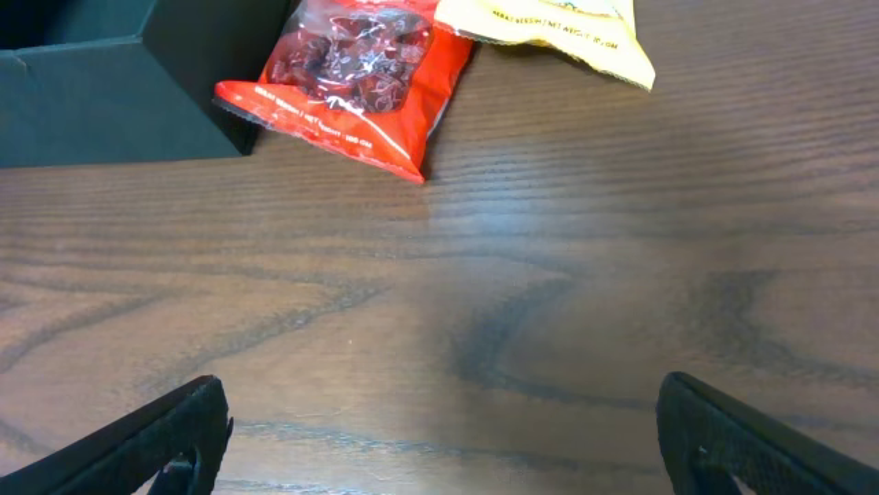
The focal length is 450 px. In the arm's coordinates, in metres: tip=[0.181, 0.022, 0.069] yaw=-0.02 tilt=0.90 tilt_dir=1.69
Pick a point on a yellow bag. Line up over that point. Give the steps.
Yellow bag: at (584, 26)
Where the gripper would land: (472, 434)
Error right in the picture ~ 0.061 m
Error up in the picture ~ 0.175 m
Picture right, in the arm's axes = (cos(yaw), sin(yaw)) = (cos(-0.02), sin(-0.02)) = (1.000, -0.020)
Picture up, in the arm's axes = (-sin(yaw), cos(yaw)) = (0.020, 1.000)
Move = error right * picture right + error up * picture up = 0.061 * (1.000, -0.020) + 0.175 * (0.020, 1.000) = (0.065, 0.174) m
Goal = tip + move = (0.181, 0.022) + (0.065, 0.174) = (0.246, 0.196) m
Distance to move = sqrt(0.065**2 + 0.174**2) = 0.186 m
Lined up already (within 0.02 m)? 0.186 >= 0.02, so no
